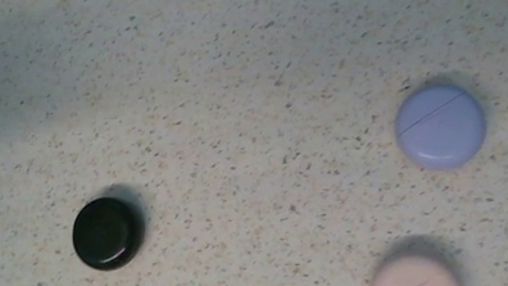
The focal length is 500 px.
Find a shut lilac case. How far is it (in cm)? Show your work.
Location: (439, 123)
Edges: (410, 157), (471, 95)
Apparent size = √((471 - 410)² + (157 - 95)²) = 87 px
True size ≈ 4.8 cm
Distance from the camera = focal length × true size / apparent size = 500 × 4.8 / 87 = 27.6 cm
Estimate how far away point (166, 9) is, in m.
0.37
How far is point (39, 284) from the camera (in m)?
0.36
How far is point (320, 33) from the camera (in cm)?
33.3
